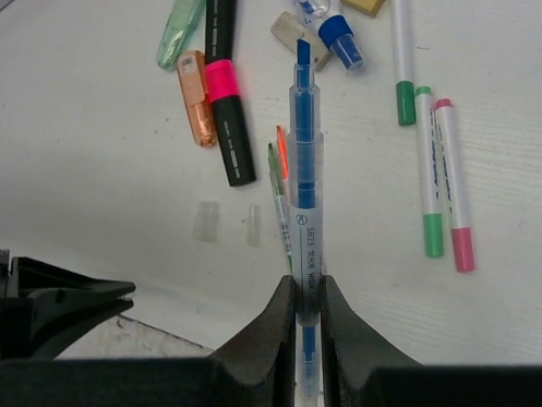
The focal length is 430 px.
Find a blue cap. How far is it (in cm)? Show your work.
Location: (335, 32)
Endpoints: (326, 19), (359, 68)
Size in the image = √((359 − 326)² + (68 − 19)²) = 59 px
Real size ≈ 4.2 cm
Depth = focal length × real size ÷ size in the image = 430 × 4.2 ÷ 59 = 30.6 cm
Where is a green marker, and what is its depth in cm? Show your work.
Location: (422, 96)
Endpoints: (422, 86), (435, 257)
Size in the image = √((435 − 422)² + (257 − 86)²) = 171 px
Real size ≈ 12.2 cm
Depth = focal length × real size ÷ size in the image = 430 × 12.2 ÷ 171 = 30.7 cm
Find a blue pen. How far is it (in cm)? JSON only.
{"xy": [306, 141], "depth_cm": 11.4}
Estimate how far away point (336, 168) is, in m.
0.335
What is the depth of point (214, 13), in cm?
35.9
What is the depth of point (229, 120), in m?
0.351
